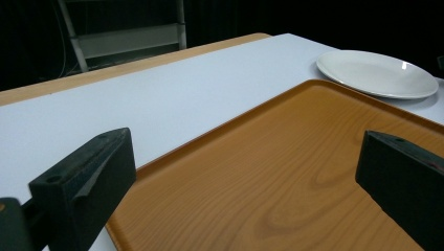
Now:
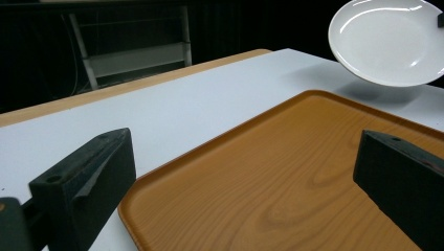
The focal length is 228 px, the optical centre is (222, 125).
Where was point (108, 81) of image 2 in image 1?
[98, 62]
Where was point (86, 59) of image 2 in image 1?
[74, 38]
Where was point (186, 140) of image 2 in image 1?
[180, 132]
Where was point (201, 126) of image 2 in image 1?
[196, 116]
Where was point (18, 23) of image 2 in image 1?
out of view
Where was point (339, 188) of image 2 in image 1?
[344, 189]
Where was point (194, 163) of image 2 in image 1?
[187, 158]
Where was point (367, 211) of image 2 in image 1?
[374, 216]
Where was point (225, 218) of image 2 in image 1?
[221, 222]
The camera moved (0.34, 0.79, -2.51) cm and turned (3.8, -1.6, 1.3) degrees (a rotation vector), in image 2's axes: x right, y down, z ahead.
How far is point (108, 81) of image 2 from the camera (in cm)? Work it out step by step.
Match in image 1: (98, 62)
Lens distortion: small
Corrected for the turn = (98, 62) rotated by (-3.8, 1.6, -1.3) degrees = (107, 81)
Disparity in x = 107 − 108 = -1 px, too small to triangulate
Depth ≈ 165.9 cm
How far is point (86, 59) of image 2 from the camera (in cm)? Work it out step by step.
Match in image 1: (74, 38)
Lens distortion: small
Corrected for the turn = (74, 38) rotated by (-3.8, 1.6, -1.3) degrees = (84, 59)
Disparity in x = 84 − 86 = -2 px, too small to triangulate
Depth ≈ 145.9 cm
